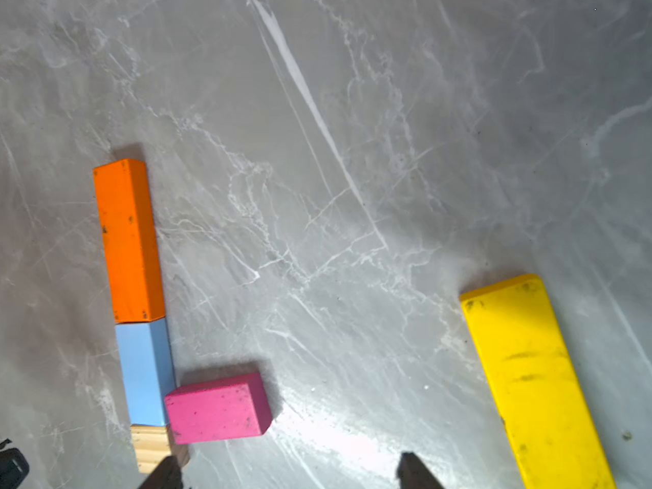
the blue block at (x=143, y=351) longest visible dimension (m): 0.060
the blue block at (x=143, y=351) width (real) (m): 0.032
lens-to-blue block at (x=143, y=351) distance (m): 0.207
